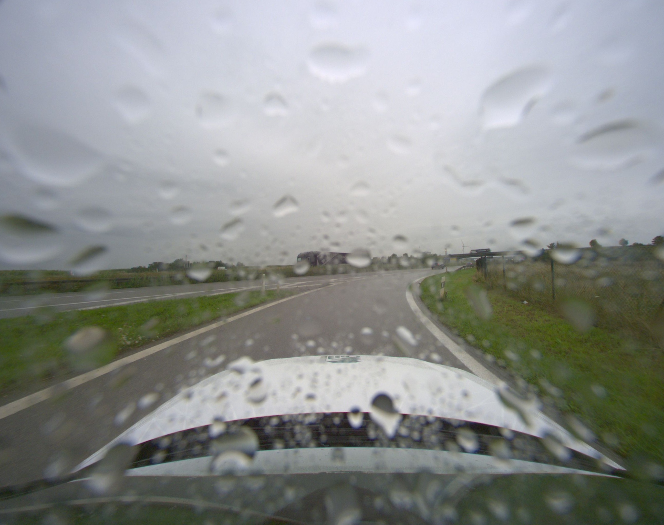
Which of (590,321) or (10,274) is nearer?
(590,321)

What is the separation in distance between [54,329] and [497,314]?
39.1 ft

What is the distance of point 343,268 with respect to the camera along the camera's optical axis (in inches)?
1561

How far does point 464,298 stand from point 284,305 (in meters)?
7.30

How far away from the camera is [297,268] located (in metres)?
32.0

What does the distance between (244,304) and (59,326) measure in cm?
460

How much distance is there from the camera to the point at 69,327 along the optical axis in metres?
6.49

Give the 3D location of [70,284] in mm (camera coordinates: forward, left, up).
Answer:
(15713, 16818, -1480)

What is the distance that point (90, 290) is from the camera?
16.2m

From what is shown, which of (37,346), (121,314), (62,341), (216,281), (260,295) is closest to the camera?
(37,346)

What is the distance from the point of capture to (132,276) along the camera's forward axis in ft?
60.6

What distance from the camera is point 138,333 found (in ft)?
16.9

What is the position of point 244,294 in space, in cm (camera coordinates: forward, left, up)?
(1148, 427, -151)

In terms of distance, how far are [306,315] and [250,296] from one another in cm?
478

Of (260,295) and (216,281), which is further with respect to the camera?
(216,281)

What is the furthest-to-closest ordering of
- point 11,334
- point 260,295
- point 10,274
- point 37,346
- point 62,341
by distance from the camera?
point 10,274 > point 260,295 > point 11,334 > point 62,341 > point 37,346

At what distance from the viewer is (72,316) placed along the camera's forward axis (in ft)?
23.5

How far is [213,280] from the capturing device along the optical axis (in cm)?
2284

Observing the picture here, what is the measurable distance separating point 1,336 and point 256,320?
5643mm

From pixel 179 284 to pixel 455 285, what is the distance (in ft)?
69.3

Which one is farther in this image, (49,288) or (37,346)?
(49,288)

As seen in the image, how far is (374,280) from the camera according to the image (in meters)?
20.5

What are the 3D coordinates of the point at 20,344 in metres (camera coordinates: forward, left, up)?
(5.21, 6.64, -1.73)
